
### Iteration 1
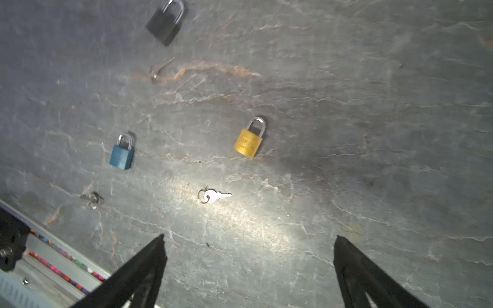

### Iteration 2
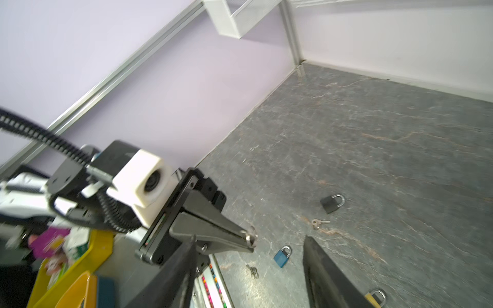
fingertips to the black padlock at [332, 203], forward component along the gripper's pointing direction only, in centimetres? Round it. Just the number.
24
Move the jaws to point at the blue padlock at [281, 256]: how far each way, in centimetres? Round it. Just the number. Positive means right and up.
(+8, -30)

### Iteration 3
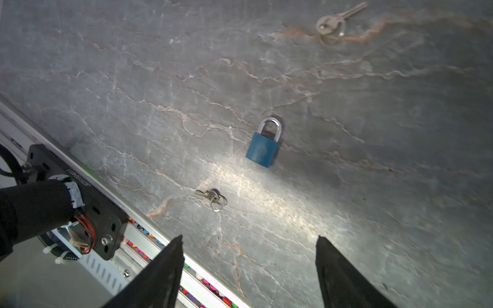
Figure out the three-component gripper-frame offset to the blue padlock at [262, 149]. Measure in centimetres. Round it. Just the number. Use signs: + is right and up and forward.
(+1, +2, +8)

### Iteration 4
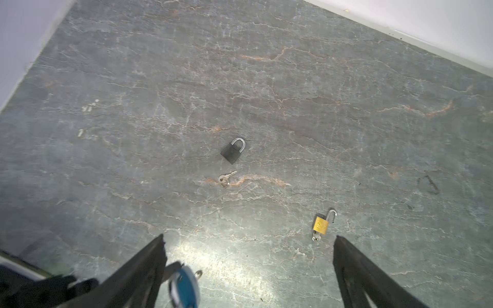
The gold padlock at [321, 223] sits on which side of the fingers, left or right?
right
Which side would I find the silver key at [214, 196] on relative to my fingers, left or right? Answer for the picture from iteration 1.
left

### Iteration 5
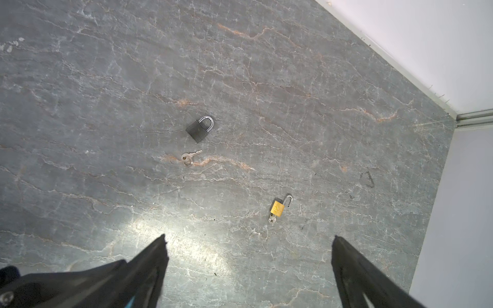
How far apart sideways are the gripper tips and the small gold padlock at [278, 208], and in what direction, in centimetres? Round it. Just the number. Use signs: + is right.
+6
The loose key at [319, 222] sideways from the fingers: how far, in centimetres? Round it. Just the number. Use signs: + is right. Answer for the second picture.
+17

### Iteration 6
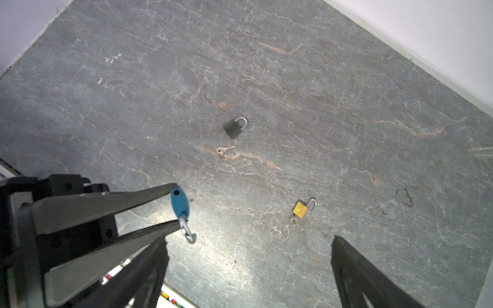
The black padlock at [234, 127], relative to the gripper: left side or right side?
left
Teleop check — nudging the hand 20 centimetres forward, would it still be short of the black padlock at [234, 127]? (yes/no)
yes
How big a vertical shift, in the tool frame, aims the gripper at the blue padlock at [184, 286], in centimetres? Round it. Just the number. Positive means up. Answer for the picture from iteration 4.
-3
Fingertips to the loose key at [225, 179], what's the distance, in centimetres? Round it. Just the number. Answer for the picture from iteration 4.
25
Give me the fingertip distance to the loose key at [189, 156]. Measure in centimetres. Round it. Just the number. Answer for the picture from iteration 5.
26
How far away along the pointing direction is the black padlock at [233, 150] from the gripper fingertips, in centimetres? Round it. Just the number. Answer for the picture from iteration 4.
24
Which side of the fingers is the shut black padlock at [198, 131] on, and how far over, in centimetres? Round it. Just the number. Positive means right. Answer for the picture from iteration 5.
-9
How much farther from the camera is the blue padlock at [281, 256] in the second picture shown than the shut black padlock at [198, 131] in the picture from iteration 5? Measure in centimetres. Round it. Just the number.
7
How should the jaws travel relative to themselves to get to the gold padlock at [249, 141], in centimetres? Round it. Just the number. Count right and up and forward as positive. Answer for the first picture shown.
(+0, +1, +11)
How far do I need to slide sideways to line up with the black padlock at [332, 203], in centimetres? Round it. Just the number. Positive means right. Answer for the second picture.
+20
